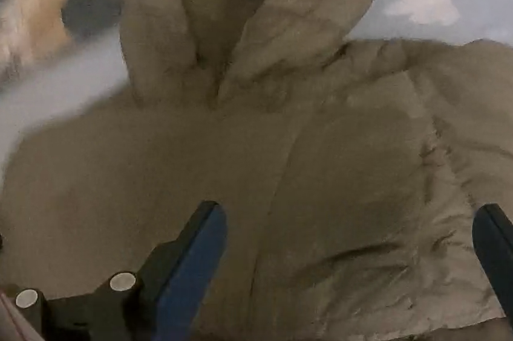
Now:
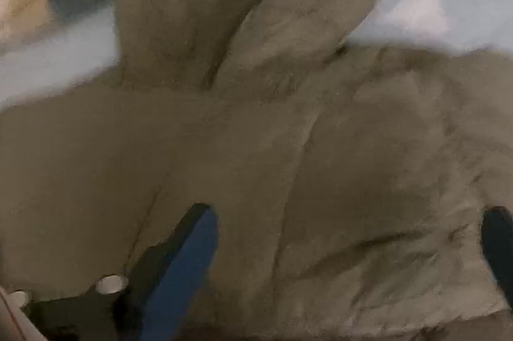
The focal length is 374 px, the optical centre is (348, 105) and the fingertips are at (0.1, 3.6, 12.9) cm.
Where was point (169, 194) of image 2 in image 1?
[169, 212]
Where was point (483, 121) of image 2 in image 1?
[475, 120]
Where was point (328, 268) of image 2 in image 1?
[304, 280]
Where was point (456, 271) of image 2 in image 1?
[438, 281]
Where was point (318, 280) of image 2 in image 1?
[290, 292]
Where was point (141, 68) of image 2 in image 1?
[148, 84]
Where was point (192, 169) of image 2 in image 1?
[187, 186]
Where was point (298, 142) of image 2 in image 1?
[284, 153]
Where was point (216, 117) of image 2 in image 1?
[210, 131]
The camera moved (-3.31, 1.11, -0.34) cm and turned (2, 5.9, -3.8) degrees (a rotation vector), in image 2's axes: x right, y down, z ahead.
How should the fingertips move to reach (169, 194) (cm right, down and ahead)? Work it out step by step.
Same point in image 1: (169, 212)
Lens distortion: too large to triangulate
Depth ~ 20.1 cm
Right of the camera ~ -10.7 cm
Down from the camera ~ 5.4 cm
From the fingertips = (right, down, depth) - fingertips = (-10.7, 5.4, 20.1) - (0.1, 3.6, 12.9) = (-10.8, 1.8, 7.2) cm
If I closed now, would that point be between the fingertips? no
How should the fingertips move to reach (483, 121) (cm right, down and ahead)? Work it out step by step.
Same point in image 1: (475, 120)
Lens distortion: small
Corrected for the turn = (475, 120) rotated by (-2, -5.9, 3.8) degrees = (432, 139)
Disparity in x = 432 - 483 = -51 px
Pixels from centre = 432 - 348 = 84 px
Depth = (focal length * move right - pixels from centre * move ahead) / disparity = (374 * (-3.31) - 84 * (-0.34)) / (-51) = (-1237.94 - (-28.56)) / (-51) = -1209.38 / (-51) = 23.7 cm
Right of the camera ~ 9.0 cm
Down from the camera ~ 1.1 cm
From the fingertips = (right, down, depth) - fingertips = (9.0, 1.1, 23.7) - (0.1, 3.6, 12.9) = (8.9, -2.5, 10.8) cm
If I closed now, would that point be between the fingertips? no
